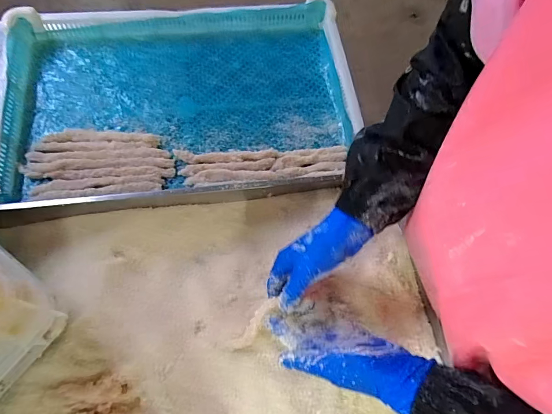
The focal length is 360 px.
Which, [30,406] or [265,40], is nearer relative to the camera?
[30,406]

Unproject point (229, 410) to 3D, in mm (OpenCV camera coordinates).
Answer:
(-60, 263, 462)

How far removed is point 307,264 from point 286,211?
0.159m

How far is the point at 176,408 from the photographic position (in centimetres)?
44.4

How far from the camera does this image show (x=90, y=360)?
1.505 ft

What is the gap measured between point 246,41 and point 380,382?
62.8 cm

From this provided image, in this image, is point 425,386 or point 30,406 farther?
point 30,406

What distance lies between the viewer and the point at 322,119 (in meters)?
0.645

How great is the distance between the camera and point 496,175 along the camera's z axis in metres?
0.252

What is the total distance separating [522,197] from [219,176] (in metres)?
0.431

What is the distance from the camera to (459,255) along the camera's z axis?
0.294 metres

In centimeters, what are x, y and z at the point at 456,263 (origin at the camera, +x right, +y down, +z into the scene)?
(14.9, 4.7, 29.7)

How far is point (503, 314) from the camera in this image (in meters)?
0.249

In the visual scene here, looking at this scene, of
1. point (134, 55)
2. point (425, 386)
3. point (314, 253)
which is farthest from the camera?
point (134, 55)

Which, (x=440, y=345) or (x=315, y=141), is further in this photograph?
(x=315, y=141)

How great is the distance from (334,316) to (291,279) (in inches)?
3.50

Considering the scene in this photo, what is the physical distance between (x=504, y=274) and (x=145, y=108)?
1.937 ft

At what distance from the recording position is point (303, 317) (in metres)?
0.452

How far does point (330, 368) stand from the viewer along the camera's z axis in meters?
0.363

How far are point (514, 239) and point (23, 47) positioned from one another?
78.3cm

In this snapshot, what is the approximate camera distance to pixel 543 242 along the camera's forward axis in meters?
0.218

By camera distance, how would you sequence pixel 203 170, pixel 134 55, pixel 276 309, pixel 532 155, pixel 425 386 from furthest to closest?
pixel 134 55 > pixel 203 170 > pixel 276 309 > pixel 425 386 > pixel 532 155

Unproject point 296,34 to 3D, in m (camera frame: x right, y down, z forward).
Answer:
(0.041, -0.347, 0.716)
